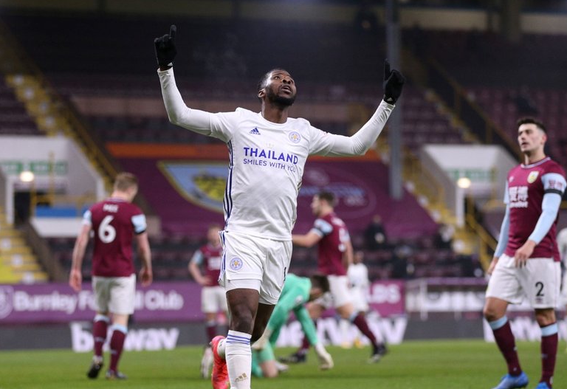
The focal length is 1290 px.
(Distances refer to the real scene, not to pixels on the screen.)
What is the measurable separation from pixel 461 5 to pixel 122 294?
31747 mm

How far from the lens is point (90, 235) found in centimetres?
1610

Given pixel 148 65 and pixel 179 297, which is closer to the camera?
pixel 179 297

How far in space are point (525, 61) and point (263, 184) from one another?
36.8m

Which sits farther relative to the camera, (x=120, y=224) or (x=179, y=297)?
(x=179, y=297)

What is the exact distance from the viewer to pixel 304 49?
4140 centimetres

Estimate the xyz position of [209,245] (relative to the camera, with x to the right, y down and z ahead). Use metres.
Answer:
(-1.17, 0.80, 20.35)

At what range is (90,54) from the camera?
38.6m

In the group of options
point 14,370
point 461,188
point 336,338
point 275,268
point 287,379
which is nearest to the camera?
point 275,268

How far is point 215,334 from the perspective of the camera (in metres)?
20.4

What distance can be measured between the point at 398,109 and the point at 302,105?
12.5 ft

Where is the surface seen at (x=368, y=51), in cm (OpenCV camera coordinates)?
(278, -468, 4209)

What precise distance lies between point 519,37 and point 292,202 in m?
37.3

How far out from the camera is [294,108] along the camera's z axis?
3859cm

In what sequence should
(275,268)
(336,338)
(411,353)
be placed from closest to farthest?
(275,268) → (411,353) → (336,338)

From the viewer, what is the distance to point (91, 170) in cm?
3302

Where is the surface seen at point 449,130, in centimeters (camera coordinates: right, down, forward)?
(519, -200, 4014)

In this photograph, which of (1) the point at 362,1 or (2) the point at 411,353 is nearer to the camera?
(2) the point at 411,353

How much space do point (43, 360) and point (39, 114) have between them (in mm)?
16871

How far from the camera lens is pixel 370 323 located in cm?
2783

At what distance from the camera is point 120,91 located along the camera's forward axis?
123ft

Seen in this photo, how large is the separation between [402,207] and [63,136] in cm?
957

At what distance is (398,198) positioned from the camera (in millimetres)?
36204
